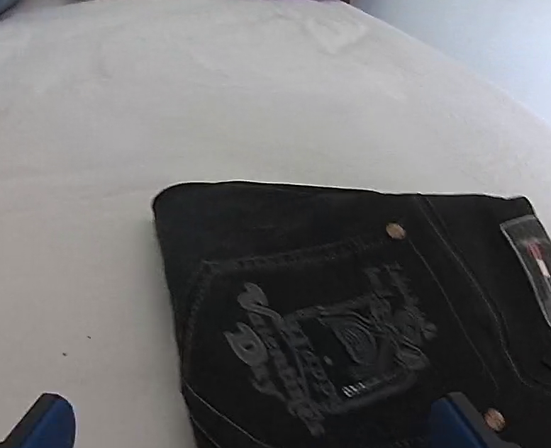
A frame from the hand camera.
Q1. Along the viewing direction, how far away is the surface at <123, 410>? [centimeters] Reply in plain English.
A1. 20.2 cm from the camera.

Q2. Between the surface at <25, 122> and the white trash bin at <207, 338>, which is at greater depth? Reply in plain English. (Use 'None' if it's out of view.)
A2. None

Q3. Could you estimate how far the surface at <46, 283> is from the camera? [centimeters] Reply in plain English.
A3. That's 25.8 cm.

Q4. At which pixel can you see the patch label, and how far away, in centimeters? (Use 'None' if it's out of view.)
A4. <541, 274>, 26.3 cm

